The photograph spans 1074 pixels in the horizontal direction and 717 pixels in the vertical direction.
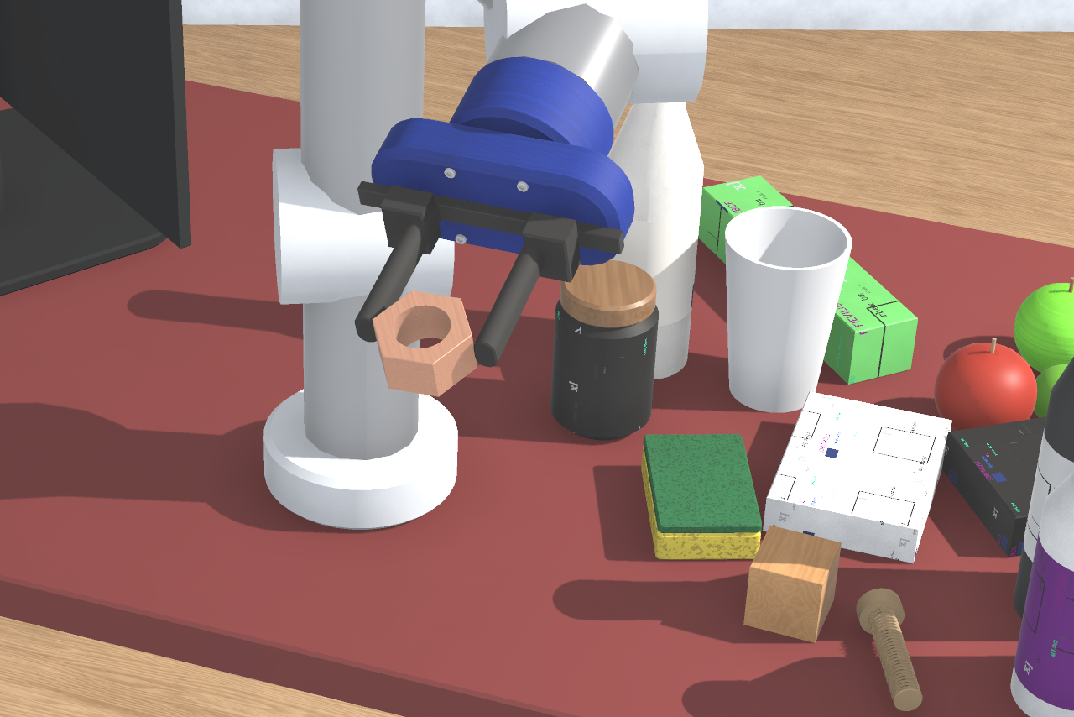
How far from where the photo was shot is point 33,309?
1.619 metres

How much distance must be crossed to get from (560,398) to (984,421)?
255 mm

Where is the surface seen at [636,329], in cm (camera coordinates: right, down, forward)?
(5.9, -1.7, 148.0)

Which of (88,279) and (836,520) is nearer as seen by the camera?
(836,520)

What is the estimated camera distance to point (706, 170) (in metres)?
3.547

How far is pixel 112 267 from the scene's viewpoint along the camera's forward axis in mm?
1667

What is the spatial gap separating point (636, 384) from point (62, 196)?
1.522ft

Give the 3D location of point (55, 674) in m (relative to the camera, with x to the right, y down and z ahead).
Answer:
(-0.496, 0.325, 2.583)

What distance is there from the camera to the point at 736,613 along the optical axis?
1386 millimetres

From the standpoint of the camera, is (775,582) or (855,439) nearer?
(775,582)

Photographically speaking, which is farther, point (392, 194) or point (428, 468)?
point (428, 468)

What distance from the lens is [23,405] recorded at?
1.528 metres

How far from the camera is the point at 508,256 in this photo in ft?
5.575

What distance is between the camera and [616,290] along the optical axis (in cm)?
148.3

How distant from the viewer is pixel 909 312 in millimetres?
1583

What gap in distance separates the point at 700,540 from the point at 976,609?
15.8cm

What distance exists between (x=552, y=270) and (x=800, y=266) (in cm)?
49.9
